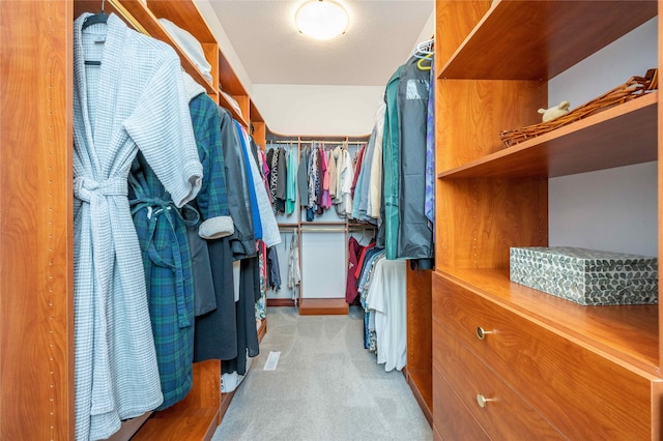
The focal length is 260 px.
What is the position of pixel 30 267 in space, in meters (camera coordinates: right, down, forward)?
(-0.68, 0.11, 0.59)

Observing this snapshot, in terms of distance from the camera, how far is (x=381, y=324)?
5.56ft

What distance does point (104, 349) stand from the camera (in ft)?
2.14

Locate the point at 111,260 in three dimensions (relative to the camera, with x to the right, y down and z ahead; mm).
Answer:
(-586, 106, 695)

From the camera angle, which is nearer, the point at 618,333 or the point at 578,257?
the point at 618,333

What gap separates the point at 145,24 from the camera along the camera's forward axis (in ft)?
3.08

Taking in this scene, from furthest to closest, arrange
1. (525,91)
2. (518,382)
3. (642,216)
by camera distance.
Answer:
(525,91) > (642,216) > (518,382)

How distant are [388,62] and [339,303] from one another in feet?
8.24

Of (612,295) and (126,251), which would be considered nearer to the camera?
(612,295)

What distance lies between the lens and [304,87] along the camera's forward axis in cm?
305

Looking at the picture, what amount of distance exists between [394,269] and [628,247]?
42.6 inches

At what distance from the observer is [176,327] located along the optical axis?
2.82ft

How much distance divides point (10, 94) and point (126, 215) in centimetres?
34

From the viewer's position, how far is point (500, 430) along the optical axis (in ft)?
1.93

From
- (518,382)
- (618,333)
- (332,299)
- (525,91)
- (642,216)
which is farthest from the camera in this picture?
(332,299)

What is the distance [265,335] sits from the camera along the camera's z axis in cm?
225

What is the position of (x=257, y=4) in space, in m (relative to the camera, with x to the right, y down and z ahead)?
(-0.54, -1.57, 1.90)

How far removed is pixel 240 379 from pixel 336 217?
1.85 meters

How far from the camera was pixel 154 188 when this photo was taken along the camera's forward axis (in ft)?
2.91

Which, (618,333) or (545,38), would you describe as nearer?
(618,333)

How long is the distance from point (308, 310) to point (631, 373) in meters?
2.54

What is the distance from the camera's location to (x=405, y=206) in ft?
3.59

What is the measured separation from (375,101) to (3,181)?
10.0 ft
